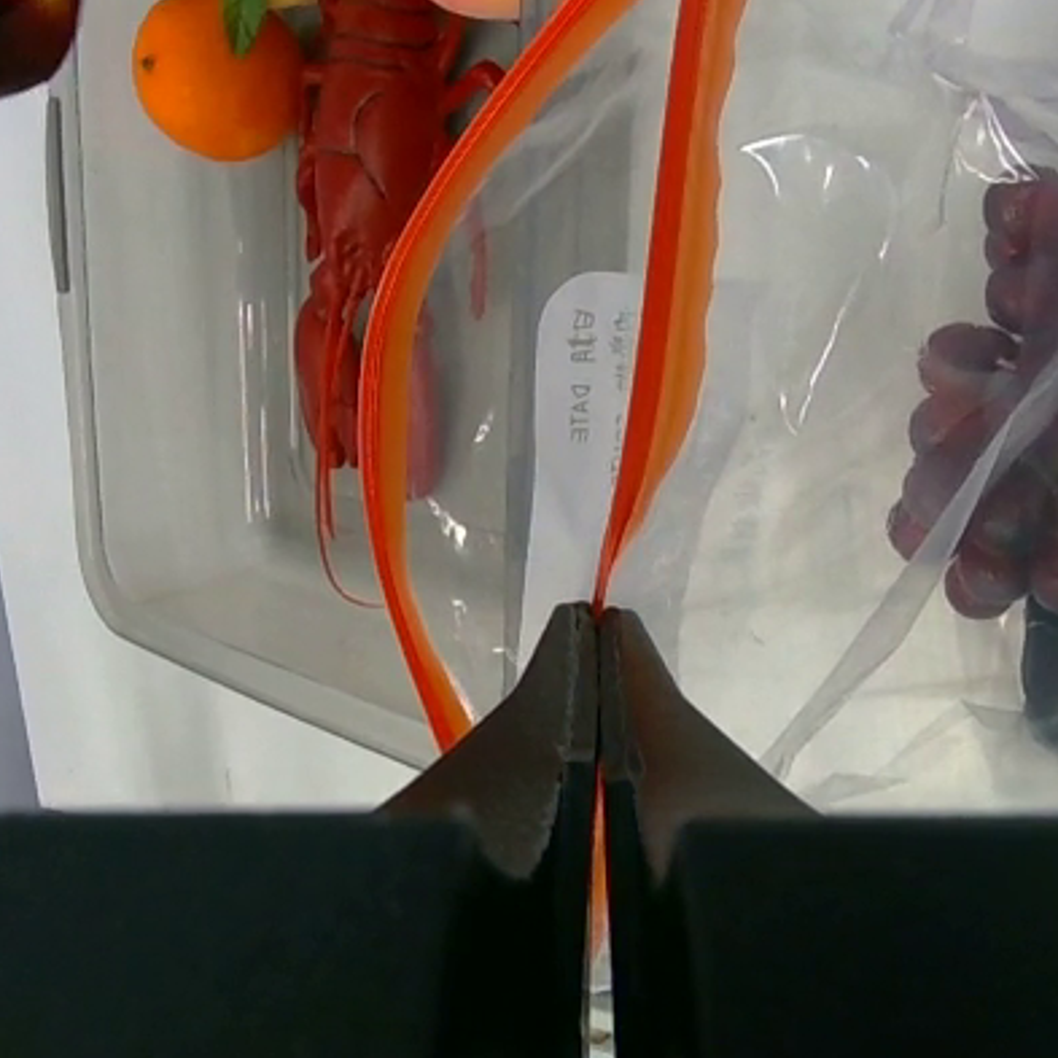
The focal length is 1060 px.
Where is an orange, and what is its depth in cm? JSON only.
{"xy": [227, 103], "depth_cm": 46.6}
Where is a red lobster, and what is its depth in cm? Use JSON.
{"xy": [375, 127], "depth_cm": 42.4}
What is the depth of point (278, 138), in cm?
49.1
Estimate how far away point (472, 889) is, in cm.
4.0
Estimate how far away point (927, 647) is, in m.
0.361
